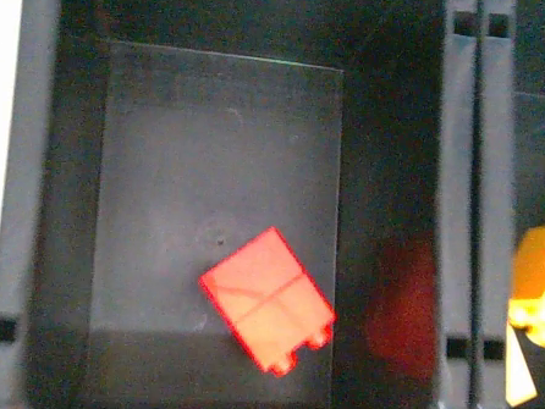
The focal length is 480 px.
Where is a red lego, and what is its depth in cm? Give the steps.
Location: (259, 288)
Edge pixels: (235, 252), (299, 345)
Apparent span = √((299 - 235)² + (345 - 252)²) = 113 px
True span ≈ 3.9 cm
Distance = focal length · true span / apparent span = 480 · 3.9 / 113 = 16.6 cm
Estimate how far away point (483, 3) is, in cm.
13.3
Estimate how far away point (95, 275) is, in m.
0.188
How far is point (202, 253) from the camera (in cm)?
19.4
